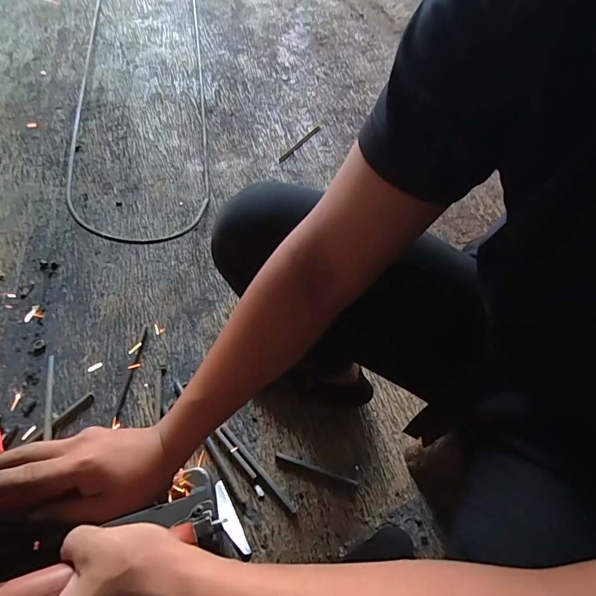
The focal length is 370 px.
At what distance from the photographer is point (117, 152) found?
1.09 metres

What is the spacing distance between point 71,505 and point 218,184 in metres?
0.88

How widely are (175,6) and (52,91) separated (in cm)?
77.3

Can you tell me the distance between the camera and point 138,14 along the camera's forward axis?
1.61 m

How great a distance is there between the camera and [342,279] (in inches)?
12.14

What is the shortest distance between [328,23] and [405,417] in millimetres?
1782

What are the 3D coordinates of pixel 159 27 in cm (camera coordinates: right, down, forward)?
(-58.0, -112.8, 155.3)

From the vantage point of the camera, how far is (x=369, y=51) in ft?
5.13

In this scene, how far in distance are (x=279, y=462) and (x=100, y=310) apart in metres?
0.50

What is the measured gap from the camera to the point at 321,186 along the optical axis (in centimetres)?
107.6

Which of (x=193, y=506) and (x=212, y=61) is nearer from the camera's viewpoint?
(x=193, y=506)

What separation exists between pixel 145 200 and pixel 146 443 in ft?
2.63

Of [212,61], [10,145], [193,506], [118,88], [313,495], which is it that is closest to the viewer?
[193,506]

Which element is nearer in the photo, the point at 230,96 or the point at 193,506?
the point at 193,506

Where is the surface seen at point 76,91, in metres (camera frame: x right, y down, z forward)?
(-0.742, -0.691, 1.246)

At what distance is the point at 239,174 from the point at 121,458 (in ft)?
2.96

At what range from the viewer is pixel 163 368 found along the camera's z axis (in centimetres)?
74.3

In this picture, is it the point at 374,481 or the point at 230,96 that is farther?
the point at 230,96

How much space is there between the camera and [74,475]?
0.30 m

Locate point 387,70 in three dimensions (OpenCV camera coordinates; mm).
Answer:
(358, -909, 1487)

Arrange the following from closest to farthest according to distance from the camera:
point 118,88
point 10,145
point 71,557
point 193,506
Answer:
1. point 71,557
2. point 193,506
3. point 10,145
4. point 118,88

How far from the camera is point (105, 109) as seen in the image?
1.20 metres

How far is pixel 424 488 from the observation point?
2.123 ft
